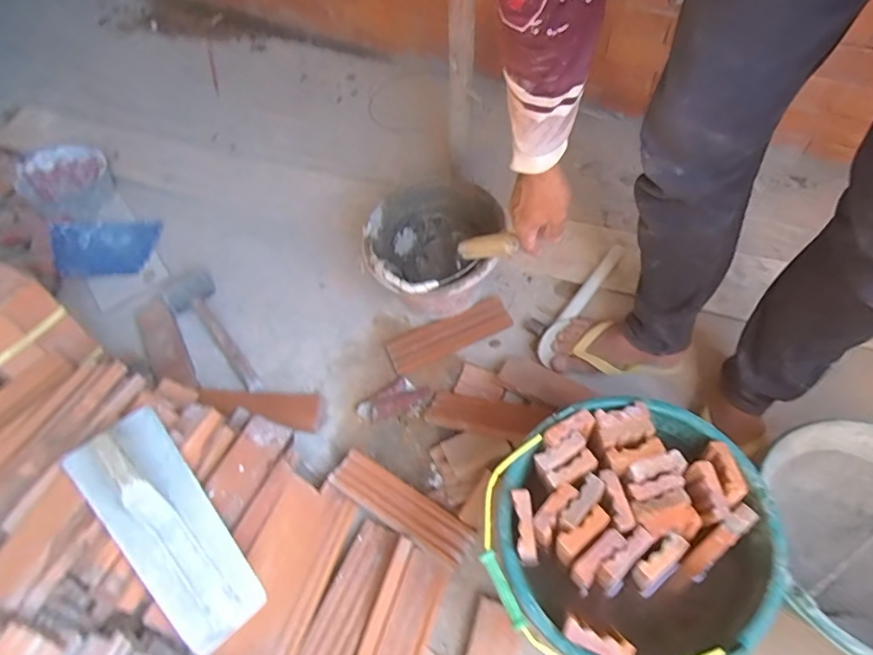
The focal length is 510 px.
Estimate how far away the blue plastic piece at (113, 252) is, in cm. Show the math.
Edges: (51, 242), (158, 240)
Actual span across the view ≈ 23.4 cm
Apparent span = √((158 − 51)² + (242 − 240)²) = 107 px
Distance from the camera = focal length × actual span / apparent span = 510 × 23.4 / 107 = 111.5 cm
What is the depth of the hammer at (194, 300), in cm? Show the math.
Edges: (192, 267), (250, 391)
Actual span across the view ≈ 26.2 cm
Apparent span = √((250 − 192)² + (391 − 267)²) = 137 px
Distance from the camera = focal length × actual span / apparent span = 510 × 26.2 / 137 = 97.5 cm
